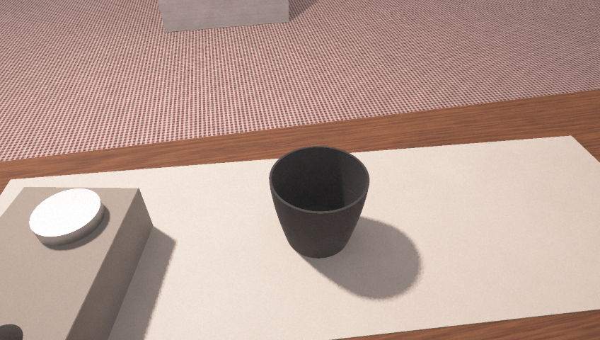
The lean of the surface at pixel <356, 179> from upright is 7 deg.
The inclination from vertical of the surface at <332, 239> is 11 deg.
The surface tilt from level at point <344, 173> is 82 deg.
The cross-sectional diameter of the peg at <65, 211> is 5.0 cm.
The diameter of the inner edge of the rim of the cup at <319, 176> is 7.6 cm.
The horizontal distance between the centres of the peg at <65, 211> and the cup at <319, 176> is 19.7 cm.
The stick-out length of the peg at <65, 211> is 1.1 cm.
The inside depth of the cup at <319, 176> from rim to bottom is 6.3 cm.
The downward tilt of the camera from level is 41 deg.
